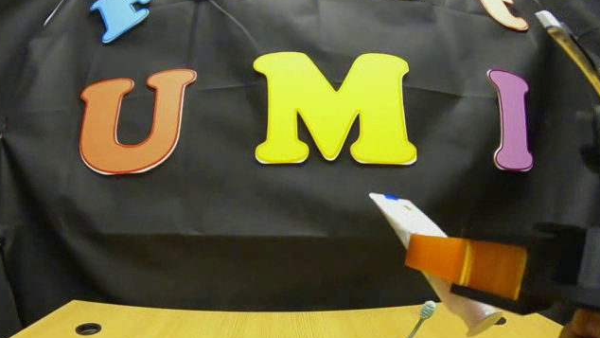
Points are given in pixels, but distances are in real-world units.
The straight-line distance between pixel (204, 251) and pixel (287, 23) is 61.8 centimetres.
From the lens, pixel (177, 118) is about 61.3 centimetres away.
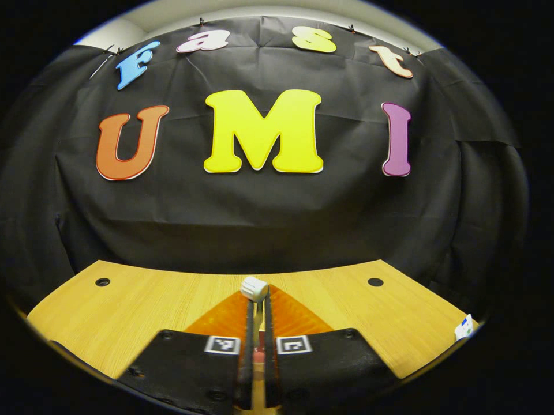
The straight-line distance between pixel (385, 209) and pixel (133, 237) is 83.5 centimetres.
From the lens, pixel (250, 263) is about 52.4 centimetres away.
